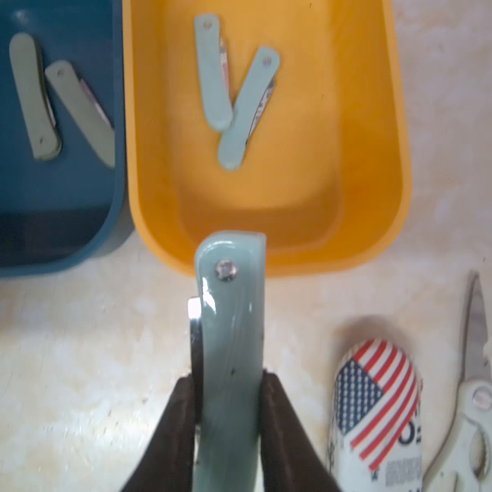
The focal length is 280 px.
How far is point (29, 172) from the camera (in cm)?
23.1
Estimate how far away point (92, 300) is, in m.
0.224
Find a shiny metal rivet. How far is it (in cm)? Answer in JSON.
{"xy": [226, 270], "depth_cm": 8.4}
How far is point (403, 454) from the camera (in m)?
0.181
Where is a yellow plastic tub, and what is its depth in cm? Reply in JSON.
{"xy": [319, 188], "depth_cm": 22.5}
